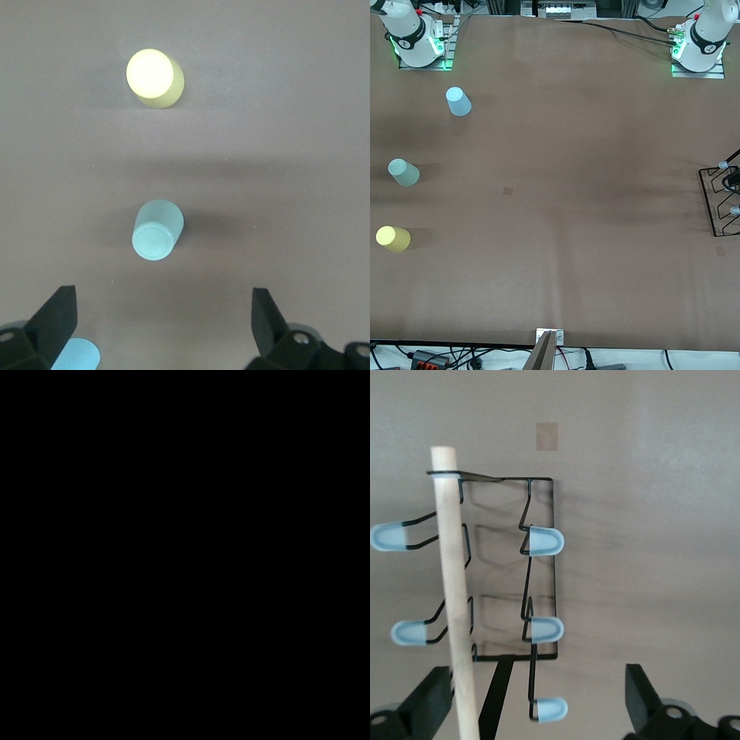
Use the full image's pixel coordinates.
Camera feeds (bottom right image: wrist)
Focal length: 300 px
The left-right offset of the rod at [456, 593] with respect to the end effector is 5.2 cm to the left.
In the plane perpendicular to the gripper's axis, the tool must move to align with the holder at [546, 542] by 0.2 cm to the right and 6.9 cm up.
Measured from the camera, the holder at [546, 542] is 21.2 cm away.
The axial distance from the jaws to the rod at [456, 593] is 2.2 cm.
